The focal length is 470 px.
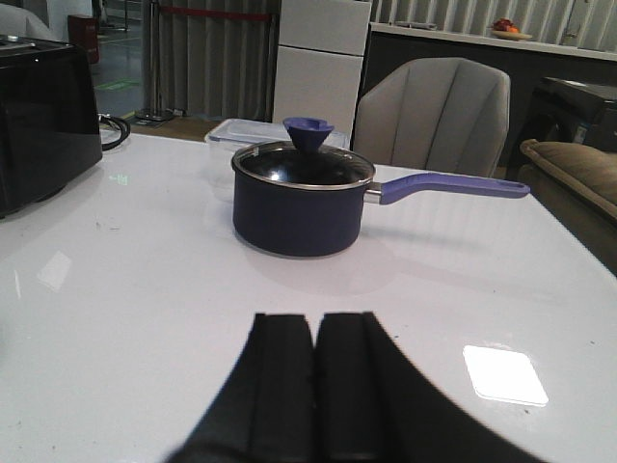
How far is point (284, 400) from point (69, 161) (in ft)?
2.129

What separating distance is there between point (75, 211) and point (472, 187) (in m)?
0.477

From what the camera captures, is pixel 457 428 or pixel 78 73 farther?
pixel 78 73

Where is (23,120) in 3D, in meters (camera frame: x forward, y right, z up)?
(0.540, -0.317, 0.113)

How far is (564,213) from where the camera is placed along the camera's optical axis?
55.48 inches

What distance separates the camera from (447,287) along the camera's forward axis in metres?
0.522

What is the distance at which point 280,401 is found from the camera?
84 millimetres

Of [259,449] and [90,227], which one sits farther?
[90,227]

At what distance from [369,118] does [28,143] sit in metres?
1.177

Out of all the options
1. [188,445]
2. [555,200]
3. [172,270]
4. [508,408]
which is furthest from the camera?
[555,200]

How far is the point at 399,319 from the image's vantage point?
1.497 ft

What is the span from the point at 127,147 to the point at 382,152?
97.2 cm

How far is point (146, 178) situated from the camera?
0.717m

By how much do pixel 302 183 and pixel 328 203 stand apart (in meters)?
0.036

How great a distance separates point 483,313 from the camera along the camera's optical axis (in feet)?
1.591

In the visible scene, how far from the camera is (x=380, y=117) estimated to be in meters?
1.587

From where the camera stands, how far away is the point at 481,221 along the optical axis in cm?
71.4

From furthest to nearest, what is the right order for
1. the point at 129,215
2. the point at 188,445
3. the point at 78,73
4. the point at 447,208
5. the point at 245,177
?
the point at 447,208
the point at 78,73
the point at 129,215
the point at 245,177
the point at 188,445

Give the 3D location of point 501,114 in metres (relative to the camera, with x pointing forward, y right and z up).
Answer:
(1.398, 0.575, 0.310)

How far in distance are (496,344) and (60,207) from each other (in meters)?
0.523

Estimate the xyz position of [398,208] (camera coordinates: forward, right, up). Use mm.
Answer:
(721, 142, 18)

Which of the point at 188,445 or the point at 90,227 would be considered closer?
the point at 188,445

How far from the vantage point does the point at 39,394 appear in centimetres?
32.9
